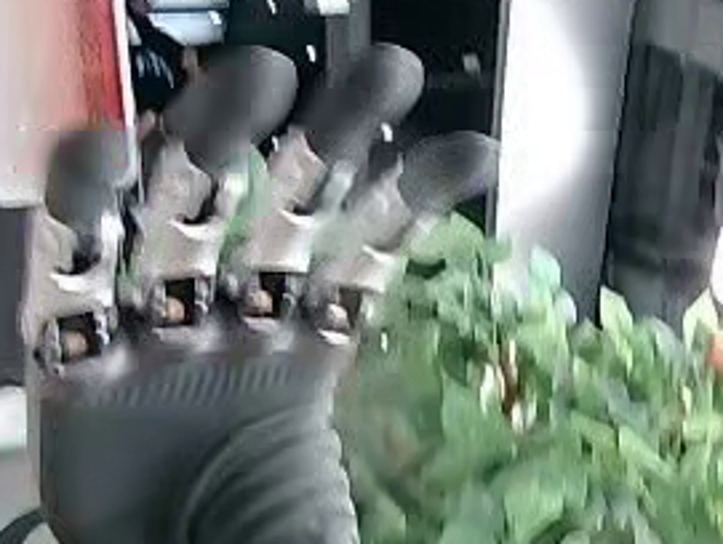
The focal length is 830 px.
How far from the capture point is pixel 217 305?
0.20 meters

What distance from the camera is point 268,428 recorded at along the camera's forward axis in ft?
0.70

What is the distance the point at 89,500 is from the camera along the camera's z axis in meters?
0.21

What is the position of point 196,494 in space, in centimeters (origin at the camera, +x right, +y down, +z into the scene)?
(-3.7, 5.2, 21.5)

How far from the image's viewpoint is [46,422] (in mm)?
197

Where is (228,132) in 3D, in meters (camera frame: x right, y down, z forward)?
(-0.028, -0.030, 0.181)

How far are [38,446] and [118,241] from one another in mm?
53

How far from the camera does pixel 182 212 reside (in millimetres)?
190

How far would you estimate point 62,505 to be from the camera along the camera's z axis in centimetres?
20.7

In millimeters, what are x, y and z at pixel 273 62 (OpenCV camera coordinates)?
(-19, -46, 182)

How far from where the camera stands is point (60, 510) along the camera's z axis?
20.8cm

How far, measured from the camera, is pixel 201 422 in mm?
207

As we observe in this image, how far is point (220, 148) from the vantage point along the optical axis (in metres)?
0.18
